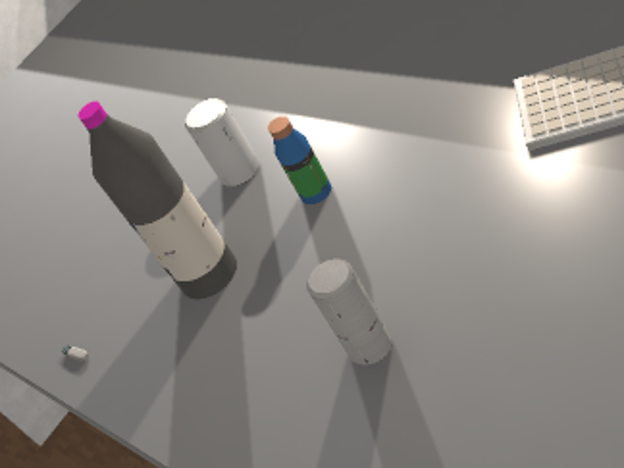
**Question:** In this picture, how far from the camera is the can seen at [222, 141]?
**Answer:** 1.30m

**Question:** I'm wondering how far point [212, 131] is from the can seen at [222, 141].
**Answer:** 0.02m

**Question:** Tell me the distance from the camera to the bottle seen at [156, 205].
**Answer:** 1.11m

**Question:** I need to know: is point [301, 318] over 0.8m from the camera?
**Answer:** yes

